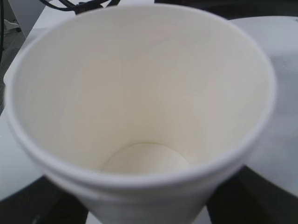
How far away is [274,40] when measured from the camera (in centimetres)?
33.3

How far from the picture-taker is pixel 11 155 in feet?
0.720

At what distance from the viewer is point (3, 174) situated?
8.02 inches

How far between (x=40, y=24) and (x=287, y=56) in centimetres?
47.6

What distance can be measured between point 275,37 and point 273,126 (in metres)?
0.185

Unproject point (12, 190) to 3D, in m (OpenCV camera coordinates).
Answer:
(-0.114, 0.073, 0.191)

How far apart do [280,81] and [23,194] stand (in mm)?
274

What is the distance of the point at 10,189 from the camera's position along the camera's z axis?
0.192 m

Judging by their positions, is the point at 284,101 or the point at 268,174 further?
the point at 284,101

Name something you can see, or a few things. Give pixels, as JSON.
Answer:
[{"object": "cup", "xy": [140, 93]}]

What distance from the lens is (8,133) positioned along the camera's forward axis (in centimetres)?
24.2

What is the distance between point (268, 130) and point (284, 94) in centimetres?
6.1

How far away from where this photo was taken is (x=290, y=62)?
0.289 m

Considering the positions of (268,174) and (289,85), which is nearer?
(268,174)

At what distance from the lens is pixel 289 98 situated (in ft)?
0.792

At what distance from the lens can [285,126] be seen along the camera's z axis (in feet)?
0.702

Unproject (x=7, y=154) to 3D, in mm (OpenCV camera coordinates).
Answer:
(-137, 49, 221)
